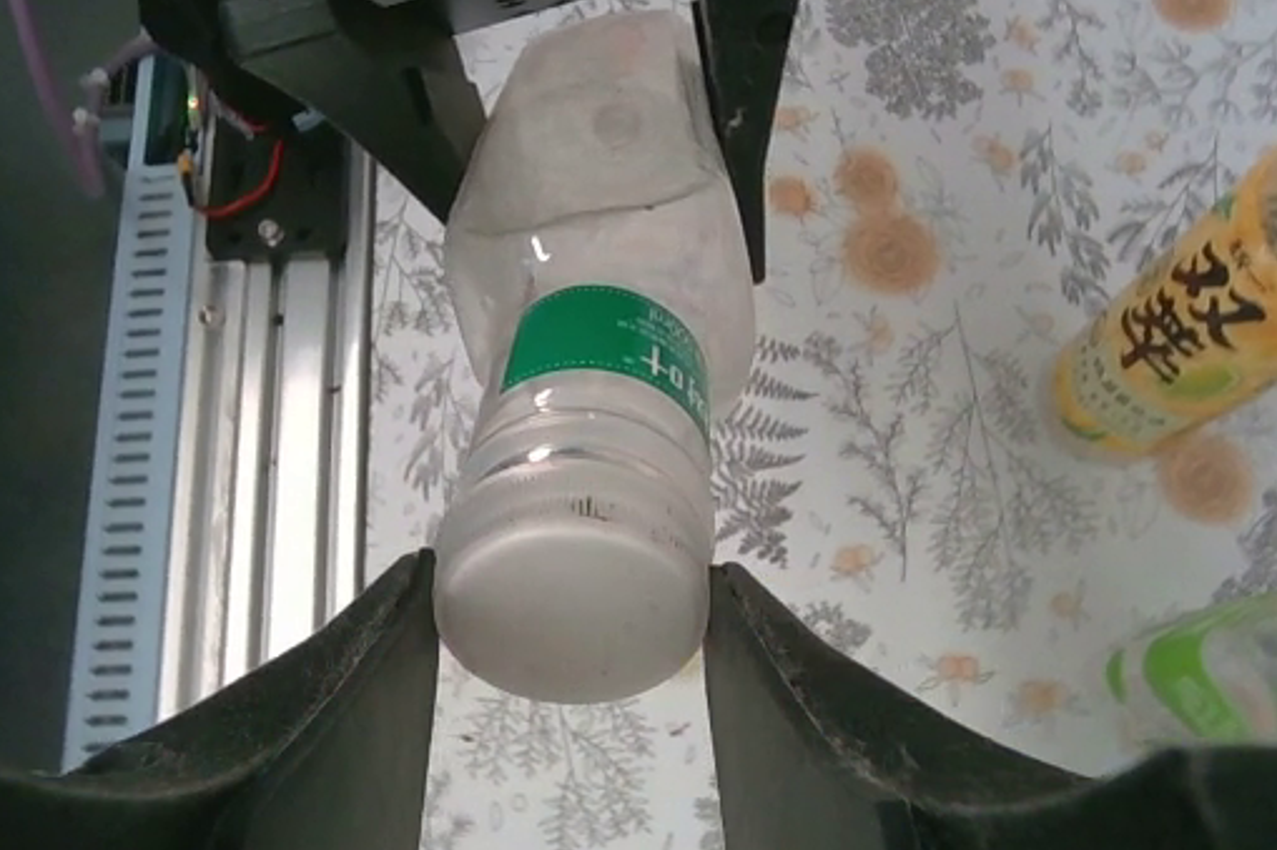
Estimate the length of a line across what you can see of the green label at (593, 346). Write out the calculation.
True size ≈ 3.4 cm
Edge pixels: (517, 328), (705, 373)
Size in the image = sqrt((705 - 517)^2 + (373 - 328)^2) = 193 px
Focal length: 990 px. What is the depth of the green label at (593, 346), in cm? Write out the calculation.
Depth = focal length * true size / size in the image = 990 * 3.4 / 193 = 17.4 cm
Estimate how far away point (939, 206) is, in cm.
48.5
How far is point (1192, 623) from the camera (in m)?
0.347
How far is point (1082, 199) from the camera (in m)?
0.481
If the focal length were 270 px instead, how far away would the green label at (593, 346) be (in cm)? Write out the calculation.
Depth = focal length * true size / size in the image = 270 * 3.4 / 193 = 4.8 cm
